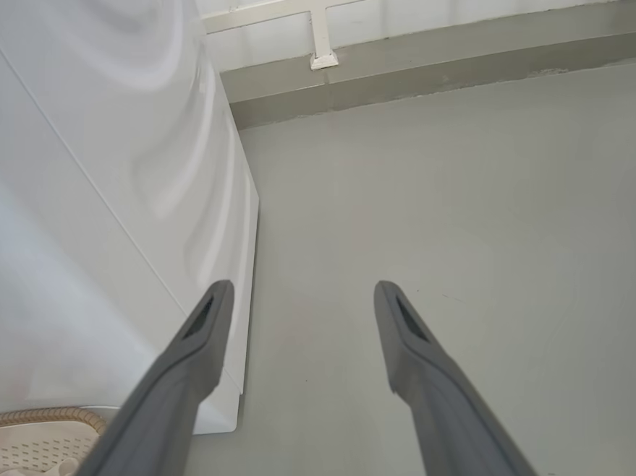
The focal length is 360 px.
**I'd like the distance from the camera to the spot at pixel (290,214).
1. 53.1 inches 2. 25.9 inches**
2. 25.9 inches

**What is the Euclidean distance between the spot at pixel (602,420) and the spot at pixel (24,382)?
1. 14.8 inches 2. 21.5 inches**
2. 21.5 inches

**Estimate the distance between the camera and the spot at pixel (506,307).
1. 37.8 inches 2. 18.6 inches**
2. 18.6 inches

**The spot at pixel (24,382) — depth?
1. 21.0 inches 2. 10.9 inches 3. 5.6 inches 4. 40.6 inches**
2. 10.9 inches

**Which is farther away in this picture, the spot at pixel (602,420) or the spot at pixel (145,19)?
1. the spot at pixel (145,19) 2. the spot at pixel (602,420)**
2. the spot at pixel (602,420)

